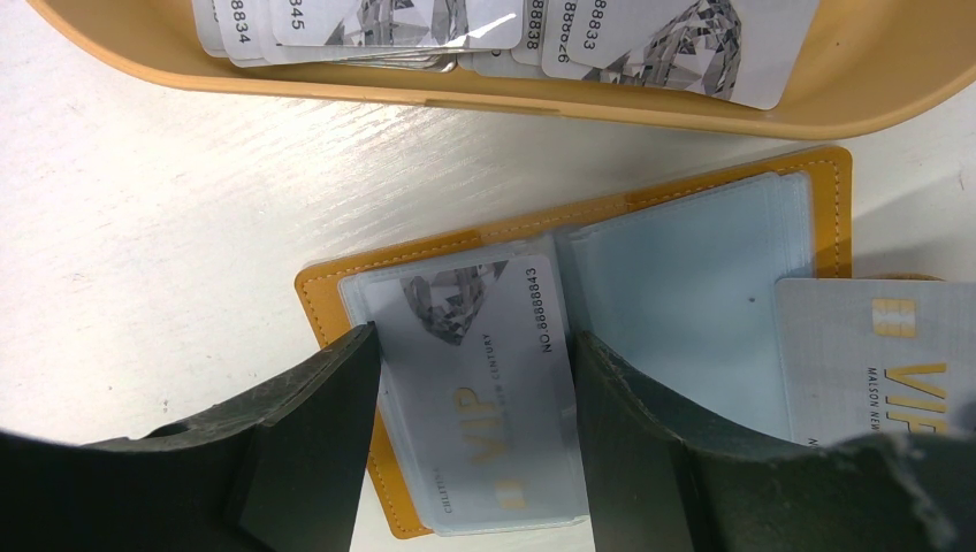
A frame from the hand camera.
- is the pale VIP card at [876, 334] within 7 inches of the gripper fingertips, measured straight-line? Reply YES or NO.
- YES
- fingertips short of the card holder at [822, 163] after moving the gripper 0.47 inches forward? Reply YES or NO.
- YES
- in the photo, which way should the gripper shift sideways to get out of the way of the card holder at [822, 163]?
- left
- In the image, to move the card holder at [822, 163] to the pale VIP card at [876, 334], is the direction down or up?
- down
